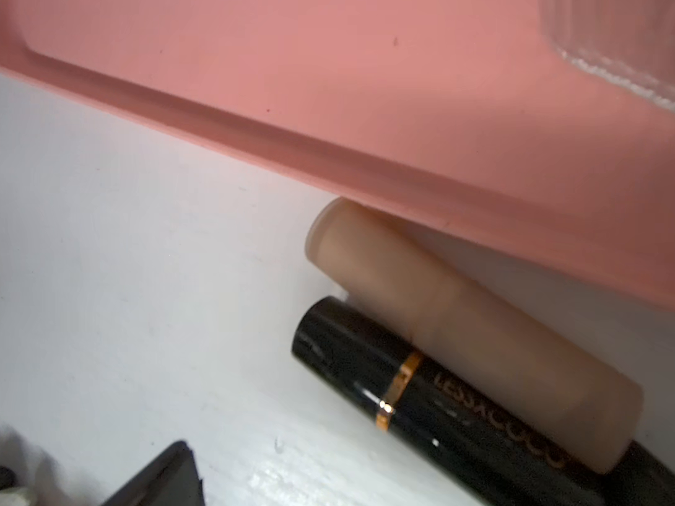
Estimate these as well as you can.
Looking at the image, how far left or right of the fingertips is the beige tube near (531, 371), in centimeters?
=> About 3 centimeters to the right.
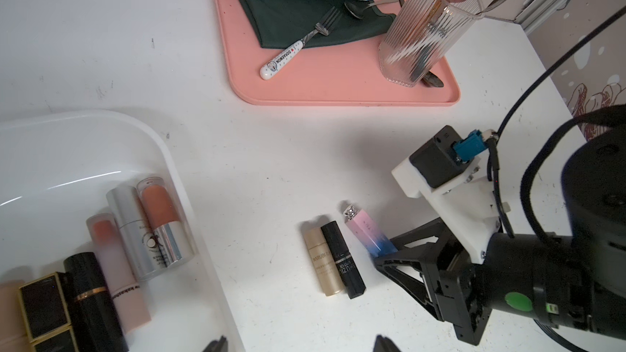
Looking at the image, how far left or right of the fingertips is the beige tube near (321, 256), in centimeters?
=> About 2 centimeters to the right.
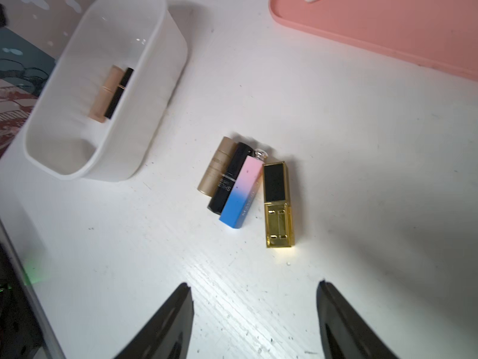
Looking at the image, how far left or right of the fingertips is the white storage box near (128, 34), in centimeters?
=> About 21 centimeters to the left.
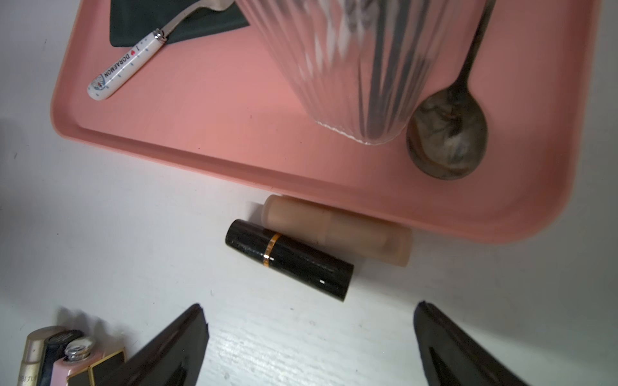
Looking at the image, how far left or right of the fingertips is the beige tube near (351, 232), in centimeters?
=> About 2 centimeters to the right.
